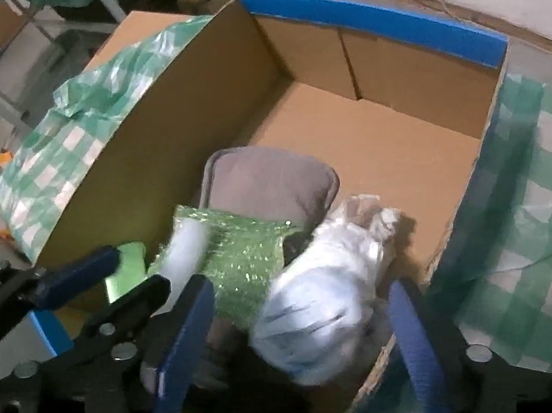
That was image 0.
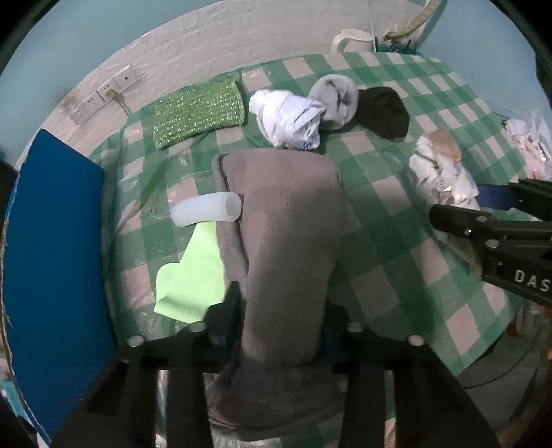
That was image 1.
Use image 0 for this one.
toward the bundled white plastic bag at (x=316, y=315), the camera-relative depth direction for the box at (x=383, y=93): closer
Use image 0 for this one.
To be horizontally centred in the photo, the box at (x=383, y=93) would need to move left.
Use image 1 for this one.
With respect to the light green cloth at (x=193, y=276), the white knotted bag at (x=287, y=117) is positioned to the right in the frame.
